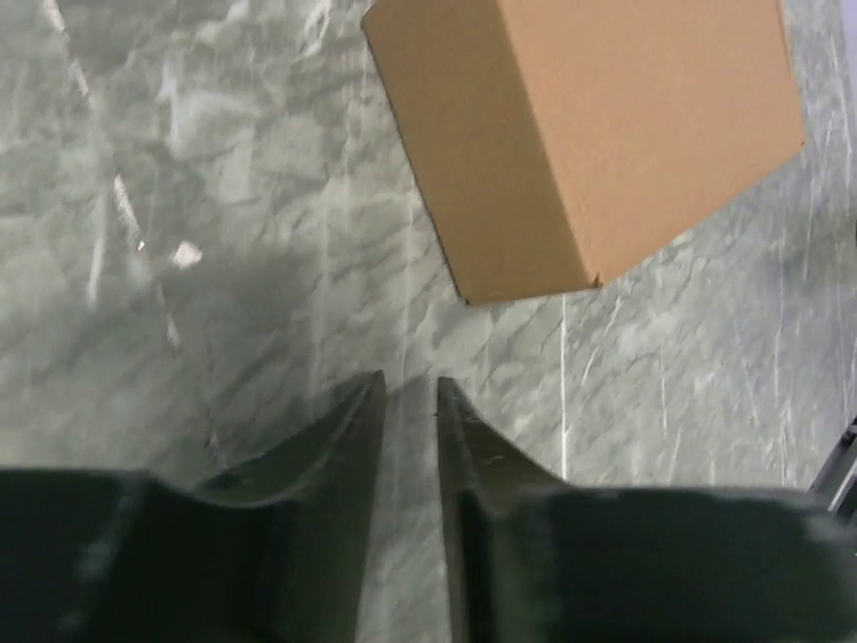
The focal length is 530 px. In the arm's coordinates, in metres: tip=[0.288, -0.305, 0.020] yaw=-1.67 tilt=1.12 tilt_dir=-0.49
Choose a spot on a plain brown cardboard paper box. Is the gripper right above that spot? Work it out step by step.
Plain brown cardboard paper box: at (576, 130)
Going straight down, the gripper lands at: (387, 386)
Gap right in the picture ≈ 0.021 m
Gap up in the picture ≈ 0.066 m
Picture right, in the arm's axes = (cos(yaw), sin(yaw)) = (cos(-1.67), sin(-1.67)) = (-0.099, -0.995)
Picture up, in the arm's axes = (-sin(yaw), cos(yaw)) = (0.995, -0.099)
Move = gap right × picture right + gap up × picture up = 0.021 × (-0.099, -0.995) + 0.066 × (0.995, -0.099) = (0.064, -0.027) m
Goal = tip + move = (0.288, -0.305) + (0.064, -0.027) = (0.352, -0.332) m
Length of the move = √(0.064² + (-0.027)²) = 0.069 m
Lined up (within 0.02 m)? 0.069 ≥ 0.02, so no
